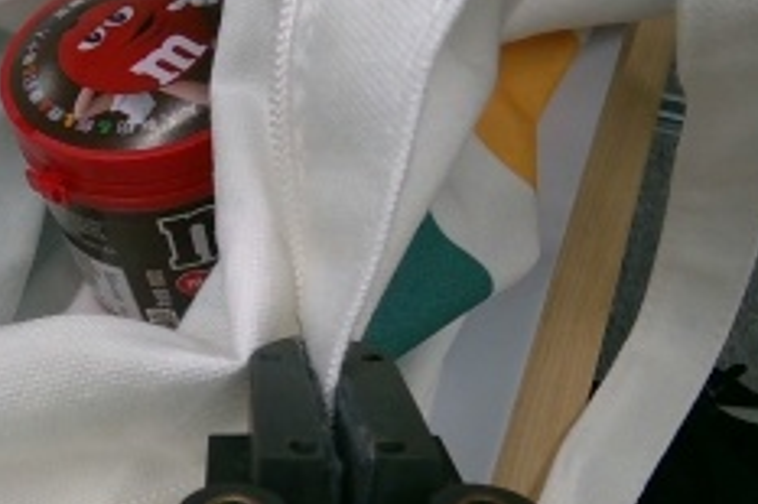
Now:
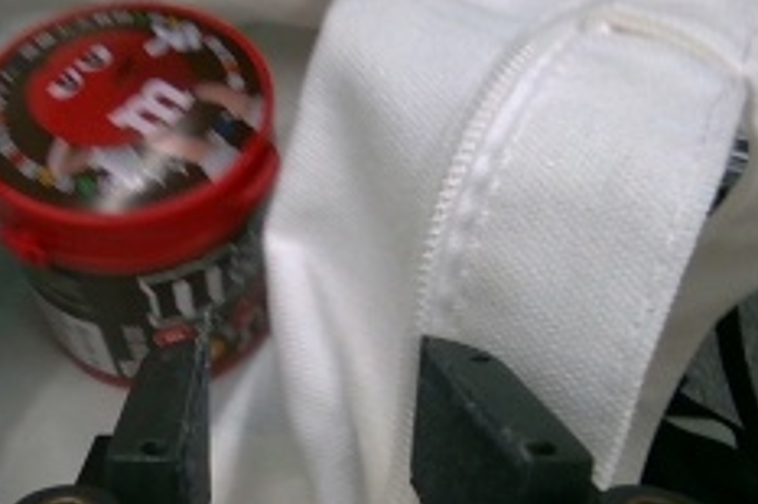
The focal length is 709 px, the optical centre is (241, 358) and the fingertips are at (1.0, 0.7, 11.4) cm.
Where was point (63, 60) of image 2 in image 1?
[93, 20]
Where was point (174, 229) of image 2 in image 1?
[186, 168]
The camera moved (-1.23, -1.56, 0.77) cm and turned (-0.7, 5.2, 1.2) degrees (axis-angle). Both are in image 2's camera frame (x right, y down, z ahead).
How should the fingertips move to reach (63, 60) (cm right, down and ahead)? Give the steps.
In image 1: (93, 20)
Lens distortion: small
With the camera's turn undone = (93, 20) rotated by (0.7, -5.2, -1.2) degrees = (16, 5)
Shift in y = 5 - 60 = -55 px
Pixels from centre = 5 - 358 = -353 px
Depth = (focal length · move down - pixels from centre · move ahead) / shift = (709 · (-1.56) - (-353) · 0.77) / (-55) = (-1106.04 - (-271.81)) / (-55) = -834.23 / (-55) = 15.2 cm
Right of the camera = (x - centre x) · depth / focal length = (63 - 241) · 15.2 / 709 = -3.8 cm
Down from the camera = (y - centre y) · depth / focal length = (60 - 358) · 15.2 / 709 = -6.4 cm
Offset = (right, down, depth) - fingertips = (-3.8, -6.4, 15.2) - (1.0, 0.7, 11.4) = (-4.8, -7.1, 3.8) cm
Would the fingertips close on that exact spot? no
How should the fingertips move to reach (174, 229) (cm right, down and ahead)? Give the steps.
In image 1: (186, 168)
Lens distortion: small
With the camera's turn undone = (186, 168) rotated by (0.7, -5.2, -1.2) degrees = (116, 158)
Shift in y = 158 - 229 = -71 px
Pixels from centre = 158 - 358 = -200 px
Depth = (focal length · move down - pixels from centre · move ahead) / shift = (709 · (-1.56) - (-200) · 0.77) / (-71) = (-1106.04 - (-154)) / (-71) = -952.04 / (-71) = 13.4 cm
Right of the camera = (x - centre x) · depth / focal length = (174 - 241) · 13.4 / 709 = -1.3 cm
Down from the camera = (y - centre y) · depth / focal length = (229 - 358) · 13.4 / 709 = -2.4 cm
Offset = (right, down, depth) - fingertips = (-1.3, -2.4, 13.4) - (1.0, 0.7, 11.4) = (-2.3, -3.1, 2.0) cm
Would the fingertips close on that exact spot? no
